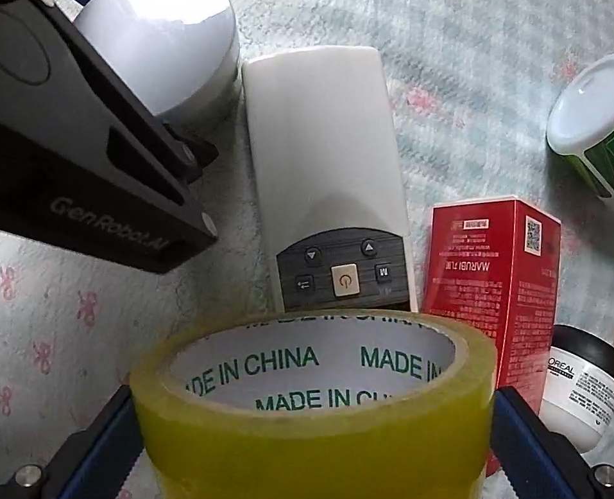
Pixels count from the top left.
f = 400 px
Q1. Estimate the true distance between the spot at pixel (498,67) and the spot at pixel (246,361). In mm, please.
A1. 180

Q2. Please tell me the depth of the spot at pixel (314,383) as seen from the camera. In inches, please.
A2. 5.0

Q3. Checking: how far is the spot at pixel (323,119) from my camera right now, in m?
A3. 0.142

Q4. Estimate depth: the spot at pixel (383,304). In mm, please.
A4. 142

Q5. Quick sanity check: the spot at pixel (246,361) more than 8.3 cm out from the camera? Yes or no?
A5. Yes

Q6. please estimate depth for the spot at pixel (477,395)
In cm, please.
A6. 7.6

